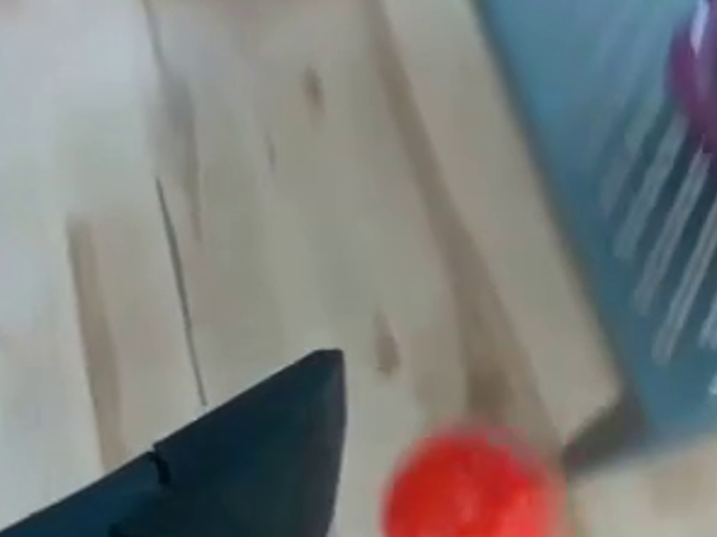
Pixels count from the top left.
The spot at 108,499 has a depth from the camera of seven centimetres.
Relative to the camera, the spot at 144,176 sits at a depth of forty centimetres.
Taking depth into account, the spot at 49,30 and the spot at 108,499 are forty-one centimetres apart.
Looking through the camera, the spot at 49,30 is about forty-three centimetres away.
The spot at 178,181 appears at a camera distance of forty centimetres.
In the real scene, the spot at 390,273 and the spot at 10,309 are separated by seventeen centimetres, point to point.
